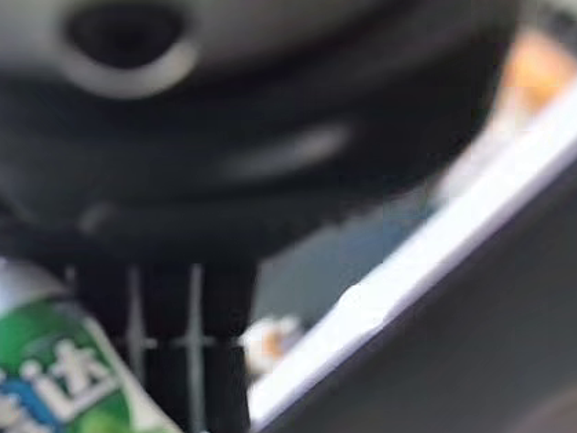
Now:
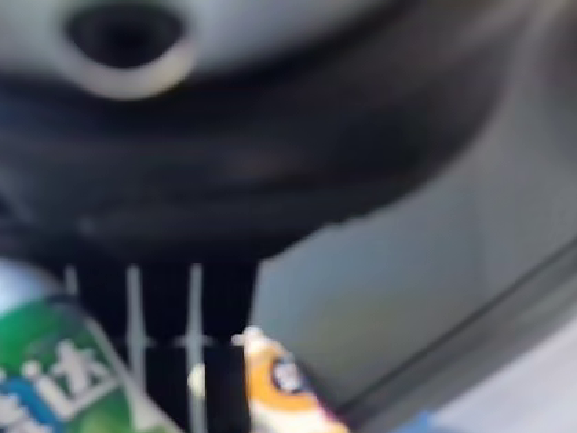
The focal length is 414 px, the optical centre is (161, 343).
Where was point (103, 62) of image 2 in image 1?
on the gripper
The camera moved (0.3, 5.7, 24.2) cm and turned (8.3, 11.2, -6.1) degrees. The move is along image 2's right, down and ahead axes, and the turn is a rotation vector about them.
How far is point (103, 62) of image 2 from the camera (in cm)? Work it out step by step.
In image 1: it moves with the camera, so can't triangulate
Depth ≈ 4.4 cm
